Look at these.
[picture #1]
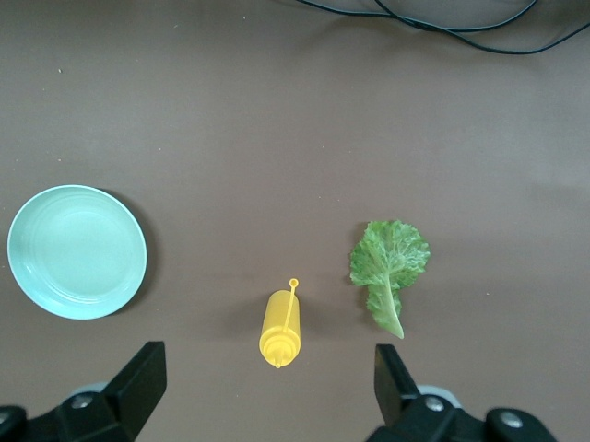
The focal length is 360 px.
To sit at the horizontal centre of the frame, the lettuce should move left.
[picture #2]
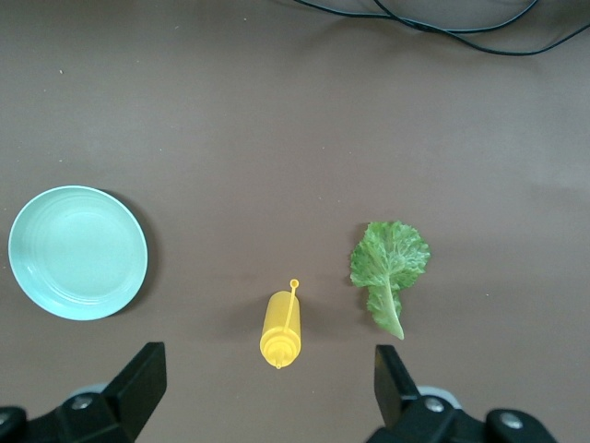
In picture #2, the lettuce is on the right.
